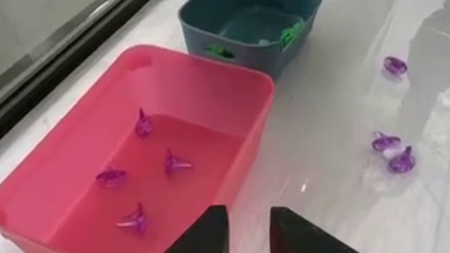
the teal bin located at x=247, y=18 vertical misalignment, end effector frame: Up by 27 mm.
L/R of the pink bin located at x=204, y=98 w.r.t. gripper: Left.
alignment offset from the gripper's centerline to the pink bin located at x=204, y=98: Left by 16 mm and down by 29 mm.
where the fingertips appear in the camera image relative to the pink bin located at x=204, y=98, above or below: Below.
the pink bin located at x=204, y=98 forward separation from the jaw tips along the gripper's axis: 257 mm.
